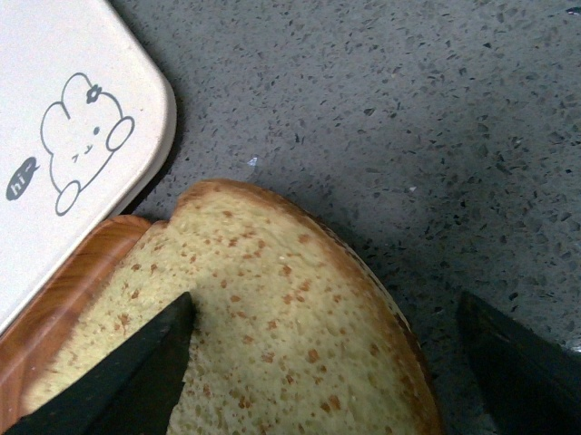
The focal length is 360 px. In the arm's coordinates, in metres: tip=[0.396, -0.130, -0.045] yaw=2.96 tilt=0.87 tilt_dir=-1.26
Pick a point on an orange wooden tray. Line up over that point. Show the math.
Orange wooden tray: pixel (45, 322)
Where the gripper would land: (319, 302)
Gap right in the picture ≈ -0.153 m
Gap up in the picture ≈ -0.014 m
Picture right, in the arm's axes = (cos(yaw), sin(yaw)) = (cos(2.96), sin(2.96)) = (-0.984, 0.181)
Picture up, in the arm's axes = (-sin(yaw), cos(yaw)) = (-0.181, -0.984)
Move = gap right · picture right + gap up · picture up = -0.153 · (-0.984, 0.181) + (-0.014) · (-0.181, -0.984) = (0.153, -0.014) m
Goal = tip + move = (0.396, -0.130) + (0.153, -0.014) = (0.549, -0.144) m
Length of the move = √(0.153² + (-0.014)²) = 0.154 m
Lined up before the move (within 0.02 m)? 0.154 ≥ 0.02, so no
